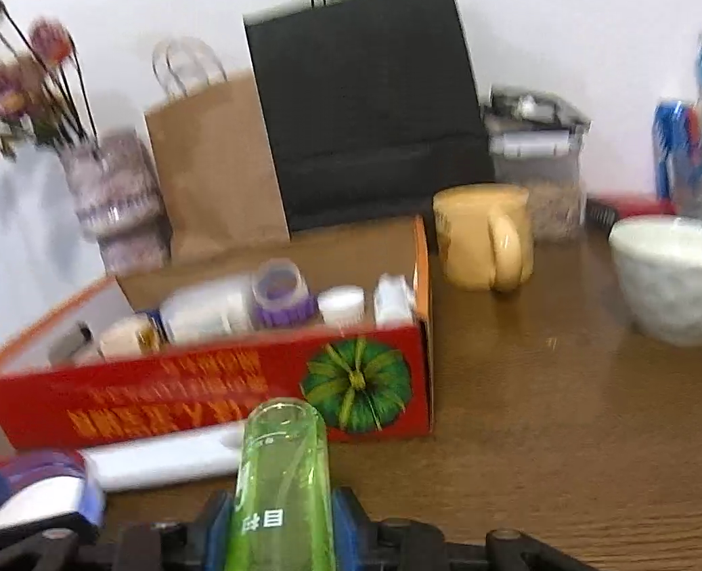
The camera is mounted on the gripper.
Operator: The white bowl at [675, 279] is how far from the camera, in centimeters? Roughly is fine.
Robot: 28 cm.
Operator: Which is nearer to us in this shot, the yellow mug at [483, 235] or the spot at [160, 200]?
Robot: The yellow mug at [483, 235].
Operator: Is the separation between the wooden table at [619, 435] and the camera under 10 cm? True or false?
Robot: False.
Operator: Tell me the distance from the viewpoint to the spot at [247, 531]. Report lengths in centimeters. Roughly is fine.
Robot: 11 cm.
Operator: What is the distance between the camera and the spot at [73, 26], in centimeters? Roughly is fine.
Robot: 68 cm.
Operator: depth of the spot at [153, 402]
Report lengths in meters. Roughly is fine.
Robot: 0.28 m.
